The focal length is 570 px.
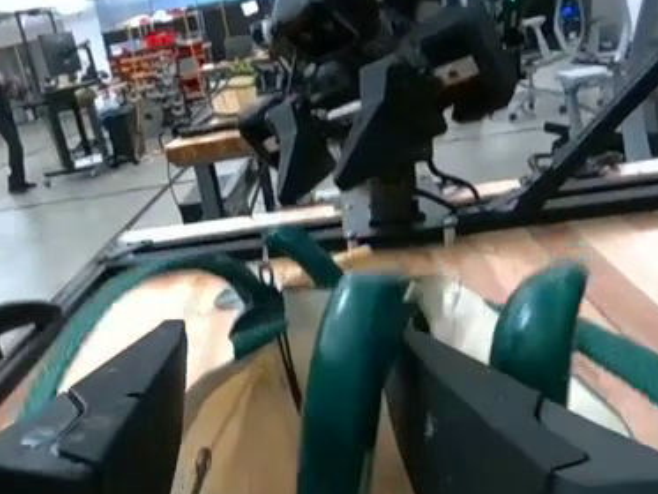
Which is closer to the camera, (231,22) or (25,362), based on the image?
(25,362)

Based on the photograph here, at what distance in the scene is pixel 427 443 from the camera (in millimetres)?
89

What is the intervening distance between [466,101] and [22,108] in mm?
5953

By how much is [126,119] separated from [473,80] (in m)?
5.595

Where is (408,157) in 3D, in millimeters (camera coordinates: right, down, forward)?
(47, -55, 364)

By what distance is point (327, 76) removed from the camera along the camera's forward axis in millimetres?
388

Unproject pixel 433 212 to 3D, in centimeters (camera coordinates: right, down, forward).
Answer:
(12.1, -4.1, 71.4)

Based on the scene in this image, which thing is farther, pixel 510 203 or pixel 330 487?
pixel 510 203

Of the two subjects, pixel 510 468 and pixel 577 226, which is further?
pixel 577 226

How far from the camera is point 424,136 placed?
1.190ft

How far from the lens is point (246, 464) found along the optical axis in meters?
0.248

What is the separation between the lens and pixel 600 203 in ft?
2.259

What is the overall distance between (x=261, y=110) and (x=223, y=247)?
35.1 cm

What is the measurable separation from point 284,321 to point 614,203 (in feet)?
1.855

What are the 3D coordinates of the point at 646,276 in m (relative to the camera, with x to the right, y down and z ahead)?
(0.276, 0.026, 0.546)

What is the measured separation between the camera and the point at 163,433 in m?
0.071

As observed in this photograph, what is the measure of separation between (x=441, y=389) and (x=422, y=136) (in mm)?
294

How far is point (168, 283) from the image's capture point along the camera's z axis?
2.305ft

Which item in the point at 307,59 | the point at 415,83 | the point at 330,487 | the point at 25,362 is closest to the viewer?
the point at 330,487

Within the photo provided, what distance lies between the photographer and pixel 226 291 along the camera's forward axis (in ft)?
2.101

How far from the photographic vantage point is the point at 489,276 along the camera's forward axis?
1.937 ft

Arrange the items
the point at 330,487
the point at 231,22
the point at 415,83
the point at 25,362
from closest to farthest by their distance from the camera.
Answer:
the point at 330,487
the point at 415,83
the point at 25,362
the point at 231,22

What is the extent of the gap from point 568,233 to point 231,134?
1367mm
